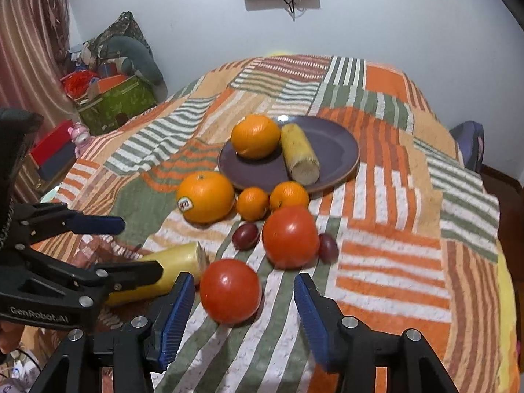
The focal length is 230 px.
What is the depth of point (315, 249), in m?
0.170
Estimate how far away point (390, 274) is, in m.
0.161
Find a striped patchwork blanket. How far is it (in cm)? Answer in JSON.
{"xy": [413, 224], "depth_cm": 18.6}
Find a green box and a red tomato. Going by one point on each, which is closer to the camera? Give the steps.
Green box: pixel (132, 97), depth ≈ 127.0 cm
Red tomato: pixel (230, 284), depth ≈ 14.5 cm
Compare the depths: 14.5 < 127.0
Answer: red tomato
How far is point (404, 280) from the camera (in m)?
0.153
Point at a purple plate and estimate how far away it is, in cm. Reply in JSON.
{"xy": [336, 148], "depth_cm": 27.6}
